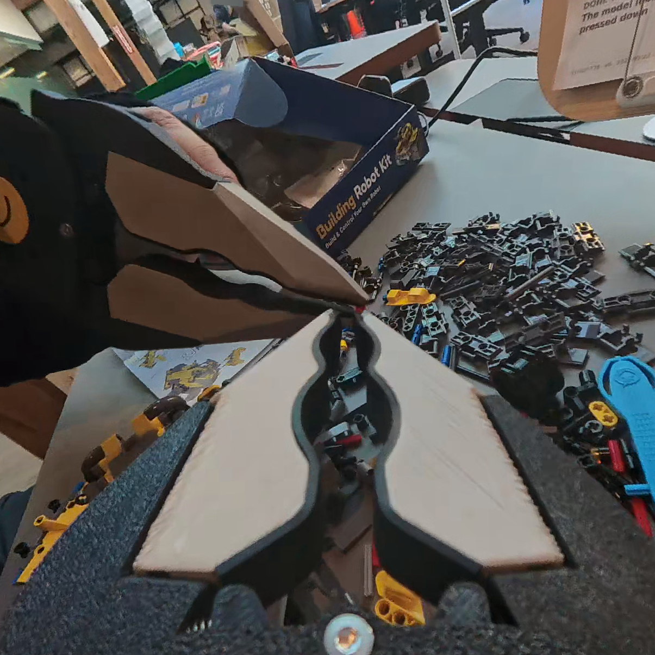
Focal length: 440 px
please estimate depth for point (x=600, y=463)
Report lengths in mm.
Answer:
180 mm
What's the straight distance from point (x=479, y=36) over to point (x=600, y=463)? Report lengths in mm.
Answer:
3564 mm
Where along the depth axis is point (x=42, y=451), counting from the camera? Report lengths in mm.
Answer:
1108 mm
